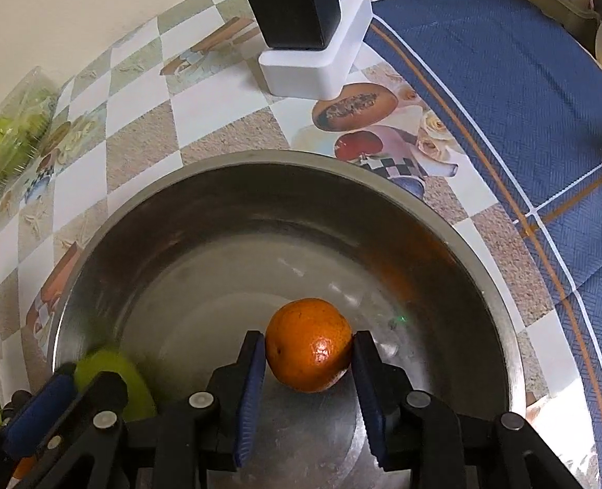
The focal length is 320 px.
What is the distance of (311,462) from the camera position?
12.3cm

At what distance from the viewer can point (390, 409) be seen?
73mm

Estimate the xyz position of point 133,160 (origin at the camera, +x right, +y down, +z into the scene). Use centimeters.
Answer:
(-12.4, -6.3, 20.8)

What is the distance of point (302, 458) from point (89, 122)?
323 millimetres

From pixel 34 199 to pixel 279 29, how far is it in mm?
272

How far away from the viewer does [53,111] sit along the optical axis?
0.283m

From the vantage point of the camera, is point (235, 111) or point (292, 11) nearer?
point (292, 11)

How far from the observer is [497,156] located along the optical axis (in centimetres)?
15.1

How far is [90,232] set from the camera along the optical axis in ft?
0.645

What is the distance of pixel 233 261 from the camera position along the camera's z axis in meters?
0.161

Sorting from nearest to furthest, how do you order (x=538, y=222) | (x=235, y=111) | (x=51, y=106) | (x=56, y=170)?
1. (x=538, y=222)
2. (x=235, y=111)
3. (x=56, y=170)
4. (x=51, y=106)

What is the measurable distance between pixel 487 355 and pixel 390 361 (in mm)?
44

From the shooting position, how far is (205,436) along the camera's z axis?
0.066m

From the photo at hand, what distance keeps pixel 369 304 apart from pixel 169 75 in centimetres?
24.5

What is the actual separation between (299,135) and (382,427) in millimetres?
160

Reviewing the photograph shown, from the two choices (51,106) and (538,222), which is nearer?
(538,222)

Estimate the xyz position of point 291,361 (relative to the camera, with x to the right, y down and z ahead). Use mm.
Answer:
(-3, 41, 108)

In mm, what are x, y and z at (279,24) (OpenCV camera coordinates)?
(-13, -124, 149)

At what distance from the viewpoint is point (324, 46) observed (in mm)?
159

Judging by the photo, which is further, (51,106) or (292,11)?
(51,106)

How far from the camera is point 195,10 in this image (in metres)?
0.264

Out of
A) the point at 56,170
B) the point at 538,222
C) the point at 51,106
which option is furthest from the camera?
the point at 51,106

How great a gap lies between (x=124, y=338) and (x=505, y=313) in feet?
0.629
